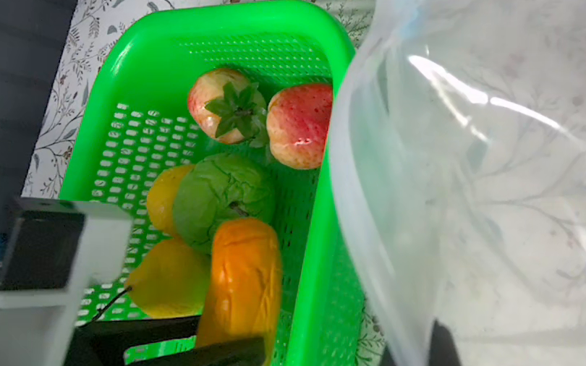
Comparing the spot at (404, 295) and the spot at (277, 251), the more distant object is the spot at (277, 251).
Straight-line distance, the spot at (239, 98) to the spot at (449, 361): 33.3cm.
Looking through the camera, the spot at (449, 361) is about 8.4cm away.
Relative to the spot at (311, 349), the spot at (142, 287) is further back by 15.4cm.
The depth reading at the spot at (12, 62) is 74.0cm.
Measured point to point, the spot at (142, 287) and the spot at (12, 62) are 46.6cm apart.
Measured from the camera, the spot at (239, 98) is 39.8cm away.
